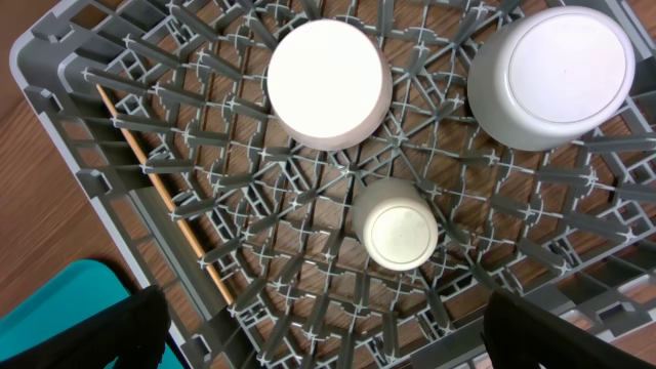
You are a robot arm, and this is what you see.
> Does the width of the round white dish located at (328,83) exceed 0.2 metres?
no
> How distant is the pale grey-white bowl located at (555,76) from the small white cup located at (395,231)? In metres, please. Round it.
Around 0.17 metres.
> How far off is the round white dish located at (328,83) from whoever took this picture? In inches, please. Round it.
I'd say 11 inches.
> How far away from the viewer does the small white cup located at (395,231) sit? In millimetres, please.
254 millimetres.
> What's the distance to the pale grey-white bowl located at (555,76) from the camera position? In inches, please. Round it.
Roughly 10 inches.
